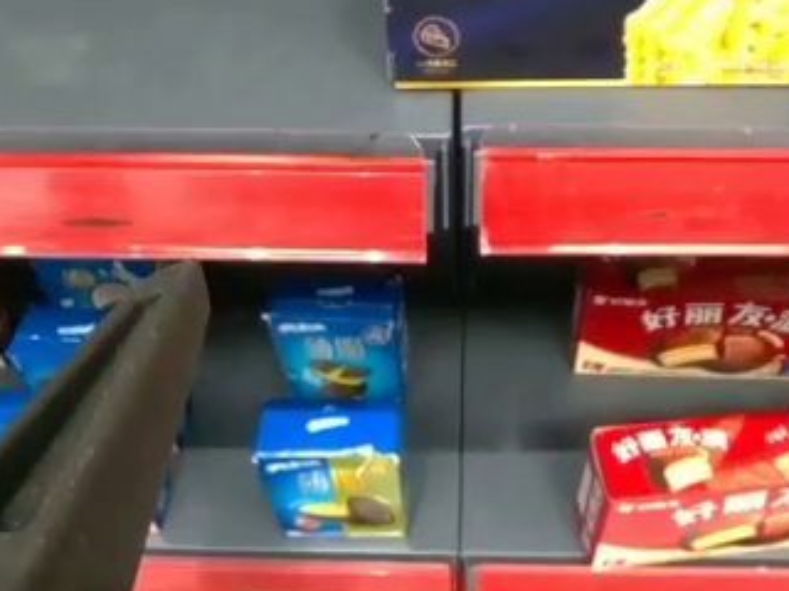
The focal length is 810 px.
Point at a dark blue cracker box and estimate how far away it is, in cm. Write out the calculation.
Position in the image: (329, 446)
Edges: (257, 469), (400, 469)
Size in the image = 400 - 257 = 143 px
Real size: about 9.7 cm
Depth = focal length * real size / size in the image = 810 * 9.7 / 143 = 54.9 cm
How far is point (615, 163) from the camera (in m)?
0.287
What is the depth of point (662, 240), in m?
0.300
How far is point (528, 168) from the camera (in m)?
0.289
